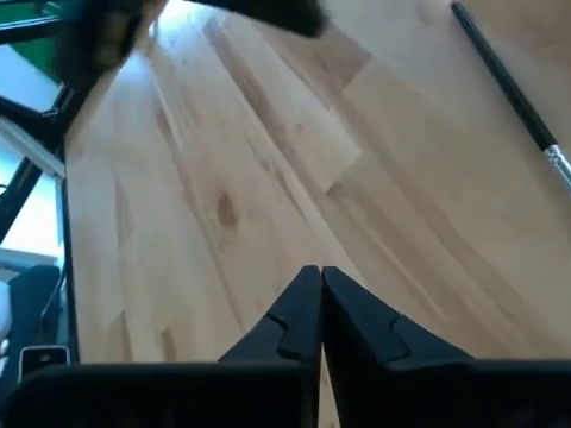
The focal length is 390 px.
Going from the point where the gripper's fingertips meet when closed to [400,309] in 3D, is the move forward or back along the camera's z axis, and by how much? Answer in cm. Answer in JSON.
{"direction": "forward", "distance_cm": 7.9}

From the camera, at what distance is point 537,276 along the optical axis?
153mm

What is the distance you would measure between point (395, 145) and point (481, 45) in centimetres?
6.4

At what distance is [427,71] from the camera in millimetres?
212

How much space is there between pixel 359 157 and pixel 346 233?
0.046m

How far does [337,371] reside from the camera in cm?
8.5

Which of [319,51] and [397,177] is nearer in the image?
[397,177]

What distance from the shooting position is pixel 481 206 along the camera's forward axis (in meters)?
0.175

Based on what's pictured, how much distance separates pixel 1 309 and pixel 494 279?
186.0 centimetres

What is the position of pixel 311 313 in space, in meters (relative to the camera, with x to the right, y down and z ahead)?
(0.005, 0.019, 0.075)

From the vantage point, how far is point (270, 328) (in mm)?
68

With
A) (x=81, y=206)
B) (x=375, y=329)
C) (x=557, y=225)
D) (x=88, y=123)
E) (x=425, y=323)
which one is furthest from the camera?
(x=88, y=123)

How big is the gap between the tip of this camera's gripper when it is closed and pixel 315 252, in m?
0.123

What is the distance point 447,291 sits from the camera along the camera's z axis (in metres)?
0.175

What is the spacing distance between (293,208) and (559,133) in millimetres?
148

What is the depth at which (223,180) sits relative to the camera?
31.4cm

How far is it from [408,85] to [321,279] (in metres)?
0.165

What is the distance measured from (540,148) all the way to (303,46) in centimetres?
18.5

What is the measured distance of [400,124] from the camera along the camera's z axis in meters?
0.215

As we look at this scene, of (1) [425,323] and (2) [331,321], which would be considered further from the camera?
(1) [425,323]

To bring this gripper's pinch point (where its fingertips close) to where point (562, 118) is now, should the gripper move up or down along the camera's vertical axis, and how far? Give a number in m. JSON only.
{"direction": "up", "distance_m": 0.059}

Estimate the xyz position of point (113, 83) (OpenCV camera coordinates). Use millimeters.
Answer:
(-250, -190, 561)

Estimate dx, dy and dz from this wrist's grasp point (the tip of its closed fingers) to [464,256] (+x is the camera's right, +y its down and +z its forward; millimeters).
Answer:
(70, 1, 65)

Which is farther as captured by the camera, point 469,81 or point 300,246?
point 300,246

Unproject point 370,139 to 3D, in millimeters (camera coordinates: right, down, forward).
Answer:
(50, -44, 226)

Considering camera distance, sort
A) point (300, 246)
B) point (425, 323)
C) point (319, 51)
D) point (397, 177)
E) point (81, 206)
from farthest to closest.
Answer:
point (81, 206) → point (319, 51) → point (300, 246) → point (397, 177) → point (425, 323)

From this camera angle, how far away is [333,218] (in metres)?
0.230
